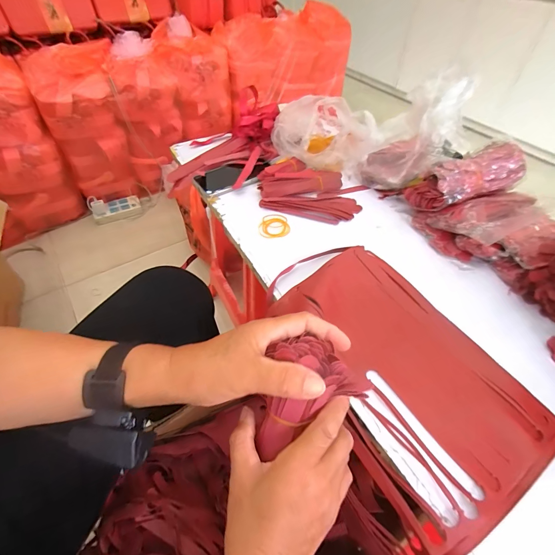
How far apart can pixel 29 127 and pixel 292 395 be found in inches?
47.93

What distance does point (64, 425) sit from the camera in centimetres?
30.4

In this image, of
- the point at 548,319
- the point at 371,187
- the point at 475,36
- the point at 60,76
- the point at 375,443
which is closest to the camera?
the point at 375,443

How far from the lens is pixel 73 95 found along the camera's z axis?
981mm

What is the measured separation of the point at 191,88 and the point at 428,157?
989 millimetres

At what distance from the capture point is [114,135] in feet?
3.806

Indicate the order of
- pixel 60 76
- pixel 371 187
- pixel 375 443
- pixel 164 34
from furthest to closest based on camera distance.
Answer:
pixel 164 34 > pixel 60 76 > pixel 371 187 > pixel 375 443

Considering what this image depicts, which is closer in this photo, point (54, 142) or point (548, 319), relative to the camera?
point (548, 319)

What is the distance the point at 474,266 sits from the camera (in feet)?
1.650

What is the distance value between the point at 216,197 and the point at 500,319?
50.8 cm

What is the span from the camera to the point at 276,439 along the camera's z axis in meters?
0.284

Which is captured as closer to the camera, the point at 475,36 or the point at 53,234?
the point at 53,234

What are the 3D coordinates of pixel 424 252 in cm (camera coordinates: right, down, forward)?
(24.2, -4.1, 52.5)

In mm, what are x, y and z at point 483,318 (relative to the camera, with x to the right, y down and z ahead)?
(292, 57, 451)

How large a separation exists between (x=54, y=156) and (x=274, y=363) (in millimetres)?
1221

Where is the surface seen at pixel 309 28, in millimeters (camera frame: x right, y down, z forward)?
(131, -1021, 1309)

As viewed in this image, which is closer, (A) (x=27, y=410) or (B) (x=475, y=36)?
(A) (x=27, y=410)

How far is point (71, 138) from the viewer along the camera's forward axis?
3.515ft

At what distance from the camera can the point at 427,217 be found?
21.46 inches

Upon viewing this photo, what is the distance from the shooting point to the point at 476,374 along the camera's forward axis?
1.257 feet

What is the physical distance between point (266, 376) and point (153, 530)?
1.197 feet

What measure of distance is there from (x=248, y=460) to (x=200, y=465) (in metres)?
0.379

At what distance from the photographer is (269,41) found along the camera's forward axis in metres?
1.231
